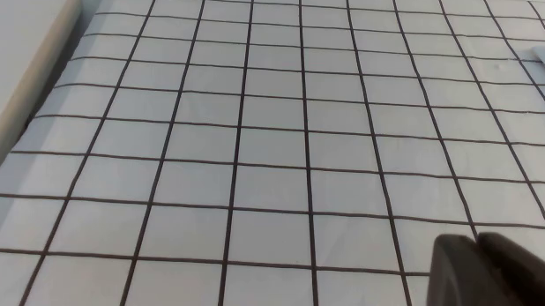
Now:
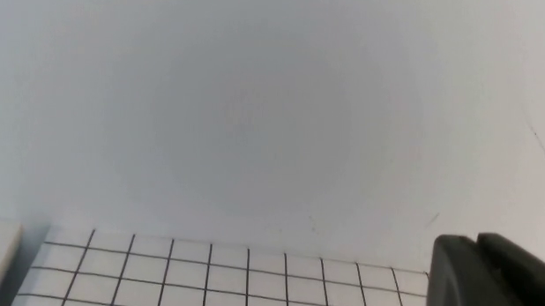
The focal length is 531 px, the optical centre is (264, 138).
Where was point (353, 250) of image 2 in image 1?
out of view
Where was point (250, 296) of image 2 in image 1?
[357, 30]
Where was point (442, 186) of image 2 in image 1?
out of view
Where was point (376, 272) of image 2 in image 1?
[508, 4]
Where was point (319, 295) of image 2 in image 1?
[442, 27]
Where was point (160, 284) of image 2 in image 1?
[245, 24]
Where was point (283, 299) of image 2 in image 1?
[397, 31]
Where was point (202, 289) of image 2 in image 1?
[296, 27]
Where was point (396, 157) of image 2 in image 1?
out of view
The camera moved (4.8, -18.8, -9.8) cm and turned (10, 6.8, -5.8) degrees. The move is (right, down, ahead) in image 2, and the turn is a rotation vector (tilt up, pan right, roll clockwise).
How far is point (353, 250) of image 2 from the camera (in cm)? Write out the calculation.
Match in image 1: out of view, so can't triangulate
Depth by eye ≈ 69.3 cm
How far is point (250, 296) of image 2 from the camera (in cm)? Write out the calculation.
Match in image 1: (357, 30)
Lens distortion: small
Without the rotation = (357, 30) rotated by (-10, -6.8, 5.8) degrees = (297, 131)
Shift in y = 131 - 296 = -165 px
Pixels from centre = 131 - 138 = -7 px
Depth = (focal length * move down - pixels from centre * move ahead) / shift = (531 * (-18.8) - (-7) * (-9.8)) / (-165) = (-9982.8 - 68.6) / (-165) = -10051.4 / (-165) = 60.9 cm
